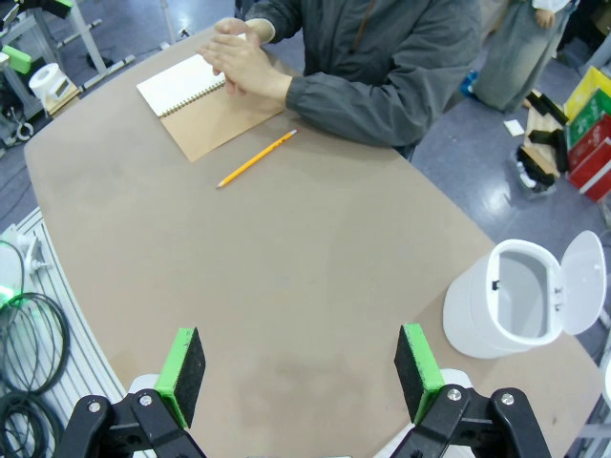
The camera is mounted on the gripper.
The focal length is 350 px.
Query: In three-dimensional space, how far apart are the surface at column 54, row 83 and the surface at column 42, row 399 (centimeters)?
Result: 158.3cm
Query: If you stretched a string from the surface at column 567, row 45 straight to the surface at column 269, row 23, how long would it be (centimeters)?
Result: 379.2cm
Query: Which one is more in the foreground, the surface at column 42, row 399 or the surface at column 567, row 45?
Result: the surface at column 42, row 399
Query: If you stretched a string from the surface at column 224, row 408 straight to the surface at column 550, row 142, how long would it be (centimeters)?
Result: 232.3cm
